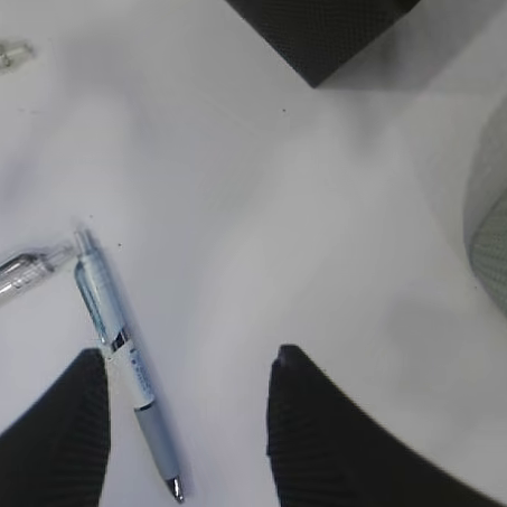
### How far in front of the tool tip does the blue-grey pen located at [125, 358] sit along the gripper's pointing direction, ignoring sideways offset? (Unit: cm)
I'd say 12.8 centimeters.

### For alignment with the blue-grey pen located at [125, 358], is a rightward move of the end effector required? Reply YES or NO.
NO

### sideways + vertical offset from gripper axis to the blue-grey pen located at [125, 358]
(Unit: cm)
Go 2.9 centimeters to the left and 9.1 centimeters down.

